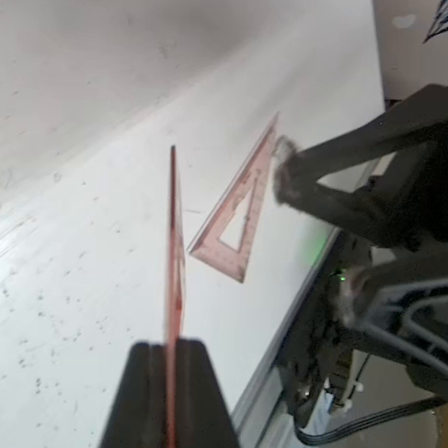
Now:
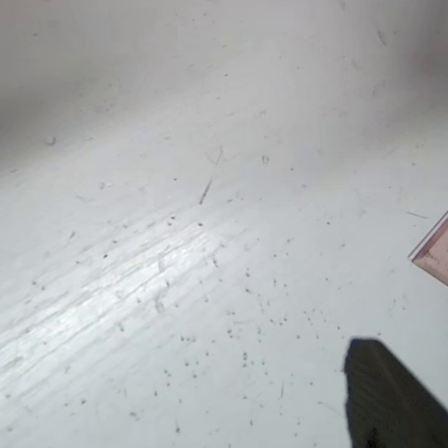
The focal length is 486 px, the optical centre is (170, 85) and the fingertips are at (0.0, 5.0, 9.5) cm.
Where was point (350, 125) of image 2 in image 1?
[137, 136]
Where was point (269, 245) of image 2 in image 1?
[62, 263]
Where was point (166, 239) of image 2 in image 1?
out of view
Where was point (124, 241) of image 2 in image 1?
out of view
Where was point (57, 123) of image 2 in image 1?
out of view
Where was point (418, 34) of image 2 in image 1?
[195, 44]
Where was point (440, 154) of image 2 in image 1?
[212, 153]
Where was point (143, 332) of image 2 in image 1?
out of view
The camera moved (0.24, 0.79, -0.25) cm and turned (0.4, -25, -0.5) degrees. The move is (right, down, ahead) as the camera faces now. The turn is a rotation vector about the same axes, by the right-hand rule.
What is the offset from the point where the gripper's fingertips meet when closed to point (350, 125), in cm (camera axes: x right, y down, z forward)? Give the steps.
In image 1: (137, 136)
Lens distortion: small, but non-square pixels can throw off triangulation
Depth by eye ≈ 23.4 cm
Right of the camera = (x - centre x) · depth / focal length = (350 - 170) · 23.4 / 486 = 8.7 cm
Down from the camera = (y - centre y) · depth / focal length = (125 - 85) · 23.4 / 486 = 1.9 cm
Offset = (right, down, depth) - fingertips = (8.7, 1.9, 23.4) - (0.0, 5.0, 9.5) = (8.7, -3.1, 13.9) cm
Between the fingers? no
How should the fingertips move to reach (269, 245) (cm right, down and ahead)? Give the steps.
In image 1: (62, 263)
Lens distortion: small, but non-square pixels can throw off triangulation
Depth by eye ≈ 21.2 cm
Right of the camera ≈ 4.3 cm
Down from the camera ≈ 6.5 cm
Offset = (right, down, depth) - fingertips = (4.3, 6.5, 21.2) - (0.0, 5.0, 9.5) = (4.3, 1.5, 11.7) cm
Between the fingers? no
